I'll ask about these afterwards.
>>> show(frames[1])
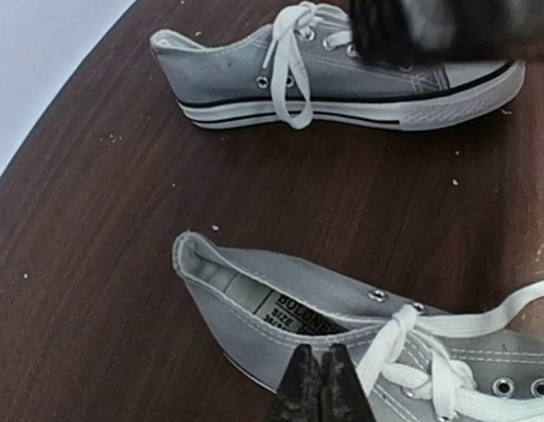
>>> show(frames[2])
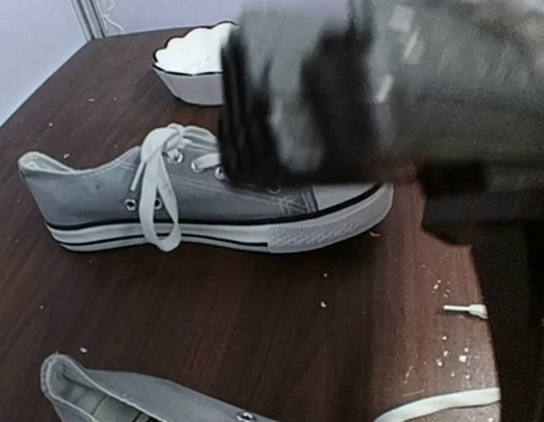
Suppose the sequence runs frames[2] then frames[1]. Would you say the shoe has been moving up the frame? yes
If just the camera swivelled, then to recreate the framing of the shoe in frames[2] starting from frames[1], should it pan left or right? right
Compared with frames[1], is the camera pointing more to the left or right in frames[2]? right
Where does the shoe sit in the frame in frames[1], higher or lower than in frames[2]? higher
